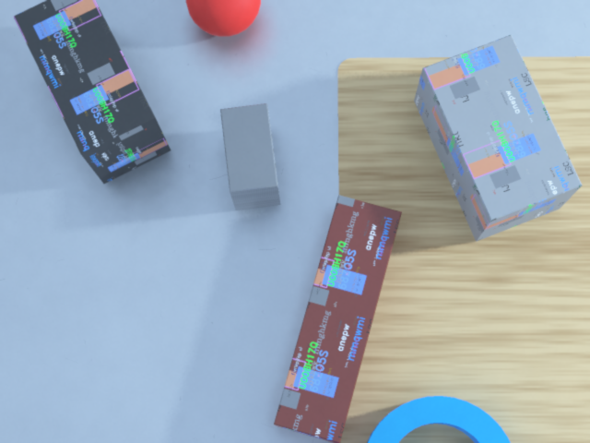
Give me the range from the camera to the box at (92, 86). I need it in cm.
76.9
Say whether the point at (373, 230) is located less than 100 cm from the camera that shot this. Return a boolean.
True
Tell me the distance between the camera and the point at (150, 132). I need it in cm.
78.6
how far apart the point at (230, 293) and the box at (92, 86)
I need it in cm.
19.2
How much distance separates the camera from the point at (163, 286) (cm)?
82.1
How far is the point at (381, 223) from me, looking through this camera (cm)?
78.9
